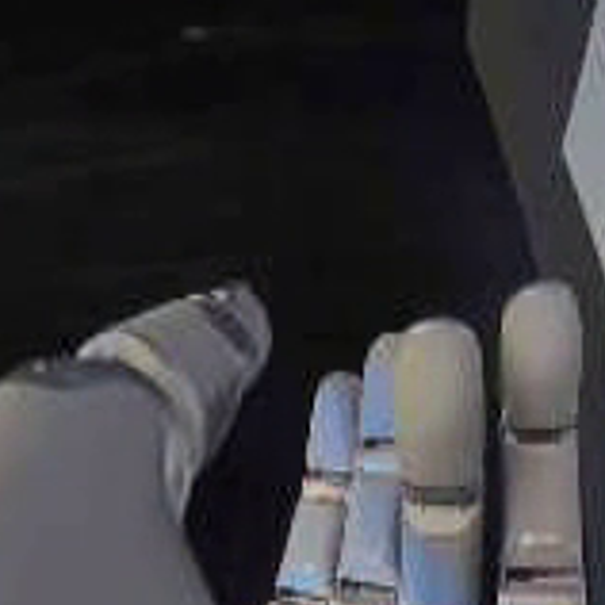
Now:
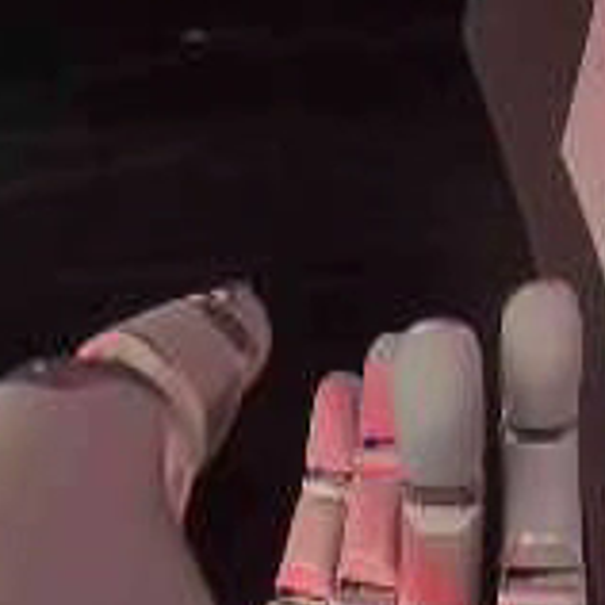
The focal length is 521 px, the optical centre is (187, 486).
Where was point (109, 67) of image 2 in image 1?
[110, 64]
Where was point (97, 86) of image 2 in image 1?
[98, 83]
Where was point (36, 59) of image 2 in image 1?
[37, 56]
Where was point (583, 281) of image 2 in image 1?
[584, 282]
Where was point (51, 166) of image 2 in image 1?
[52, 163]
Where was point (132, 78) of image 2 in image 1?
[133, 75]
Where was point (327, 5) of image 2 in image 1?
[328, 3]
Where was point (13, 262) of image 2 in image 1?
[13, 259]
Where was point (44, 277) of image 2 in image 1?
[44, 275]
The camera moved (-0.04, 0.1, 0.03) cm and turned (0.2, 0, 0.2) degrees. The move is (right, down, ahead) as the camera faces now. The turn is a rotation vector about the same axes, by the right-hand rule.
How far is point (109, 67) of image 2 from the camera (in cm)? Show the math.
Match in image 1: (110, 64)
Lens distortion: too large to triangulate
Depth ≈ 116.3 cm
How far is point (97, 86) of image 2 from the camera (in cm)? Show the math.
Match in image 1: (98, 83)
Lens distortion: too large to triangulate
Depth ≈ 122.0 cm
